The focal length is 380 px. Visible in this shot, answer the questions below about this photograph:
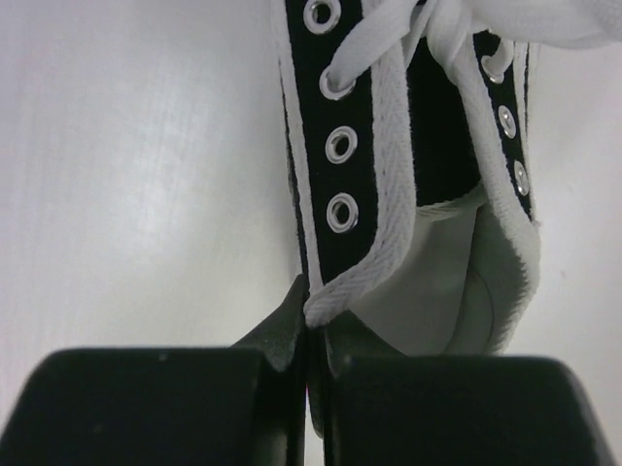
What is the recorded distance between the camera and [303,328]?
0.093 m

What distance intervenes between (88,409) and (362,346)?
5.7 centimetres

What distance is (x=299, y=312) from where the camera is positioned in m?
0.104

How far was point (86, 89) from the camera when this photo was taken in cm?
14.2

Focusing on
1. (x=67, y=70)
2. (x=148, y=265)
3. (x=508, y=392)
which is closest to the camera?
(x=508, y=392)

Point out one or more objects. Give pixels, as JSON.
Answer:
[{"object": "sneaker", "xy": [408, 147]}]

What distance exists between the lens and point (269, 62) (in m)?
0.147

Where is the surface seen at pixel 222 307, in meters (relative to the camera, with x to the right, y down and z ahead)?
(-0.048, 0.037, 0.193)

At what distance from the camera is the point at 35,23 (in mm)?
132

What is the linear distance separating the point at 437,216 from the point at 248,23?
108mm

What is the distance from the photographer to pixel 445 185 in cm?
15.3

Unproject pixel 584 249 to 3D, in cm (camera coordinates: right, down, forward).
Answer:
(14.8, 0.8, 20.7)

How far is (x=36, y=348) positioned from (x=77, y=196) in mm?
89

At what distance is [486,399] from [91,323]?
0.666 feet

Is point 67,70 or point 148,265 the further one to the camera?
point 148,265

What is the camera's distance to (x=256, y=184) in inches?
6.59

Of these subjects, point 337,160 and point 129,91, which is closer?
point 337,160

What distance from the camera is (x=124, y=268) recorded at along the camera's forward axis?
0.177 metres
